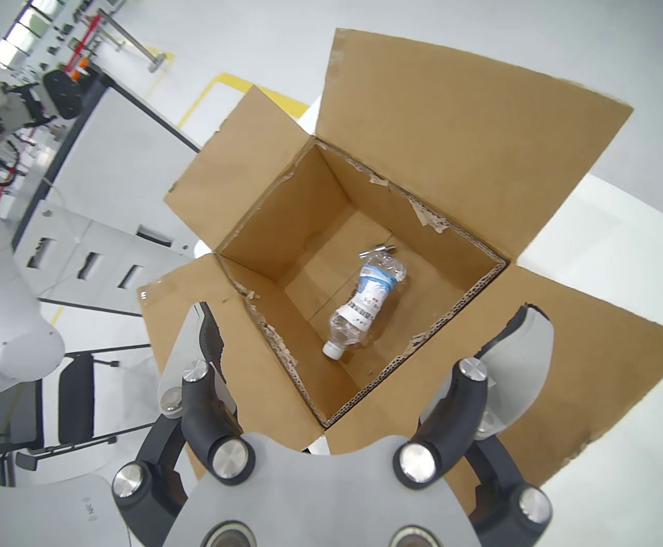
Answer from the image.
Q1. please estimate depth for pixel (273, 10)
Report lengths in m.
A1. 2.098 metres or so.

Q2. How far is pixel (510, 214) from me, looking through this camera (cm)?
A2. Looks like 19.9 centimetres.

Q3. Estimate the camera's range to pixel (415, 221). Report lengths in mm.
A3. Roughly 323 millimetres.

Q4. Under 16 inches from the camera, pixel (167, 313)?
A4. yes

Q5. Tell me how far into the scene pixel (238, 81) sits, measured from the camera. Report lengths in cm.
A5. The camera is 201.7 centimetres from pixel (238, 81).

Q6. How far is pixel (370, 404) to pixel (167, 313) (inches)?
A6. Somewhere around 10.8 inches.

